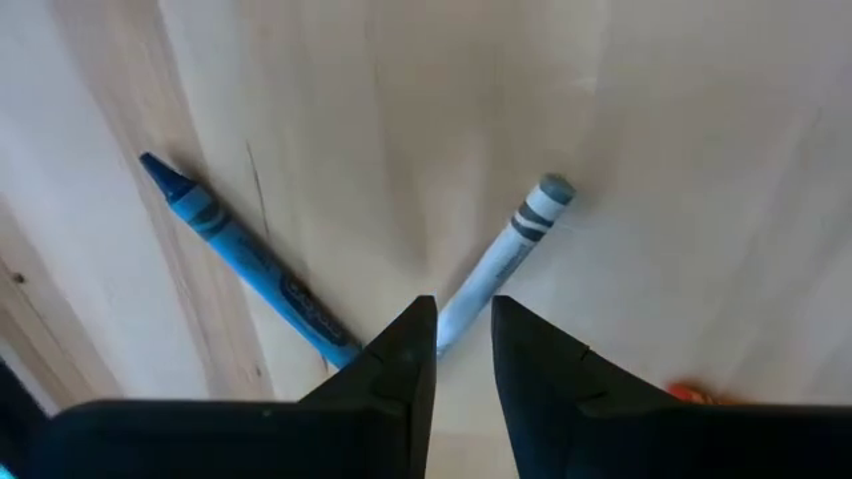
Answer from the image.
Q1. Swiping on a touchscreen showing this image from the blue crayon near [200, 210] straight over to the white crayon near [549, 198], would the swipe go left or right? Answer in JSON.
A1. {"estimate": "right"}

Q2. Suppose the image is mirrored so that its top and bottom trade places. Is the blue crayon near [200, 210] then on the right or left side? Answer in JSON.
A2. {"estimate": "left"}

